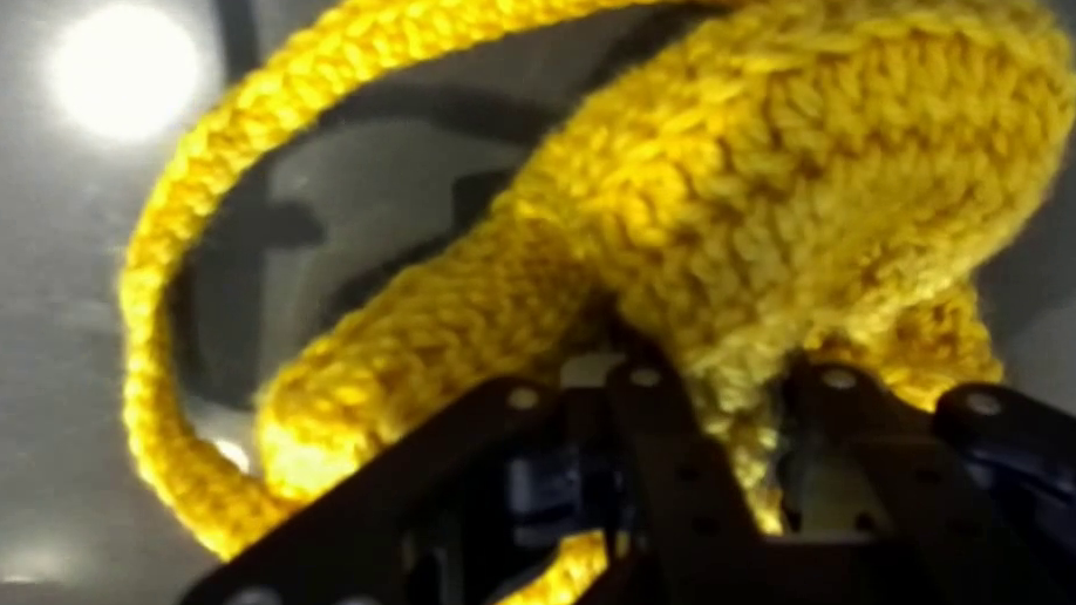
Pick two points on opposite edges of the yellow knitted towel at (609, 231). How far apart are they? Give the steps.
Real span ≈ 14.9 cm
Opposite edges: (127, 255), (1033, 210)
Apparent span = √((1033 - 127)² + (255 - 210)²) = 907 px
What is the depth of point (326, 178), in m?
0.161
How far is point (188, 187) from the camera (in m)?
0.141
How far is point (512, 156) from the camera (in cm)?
16.4
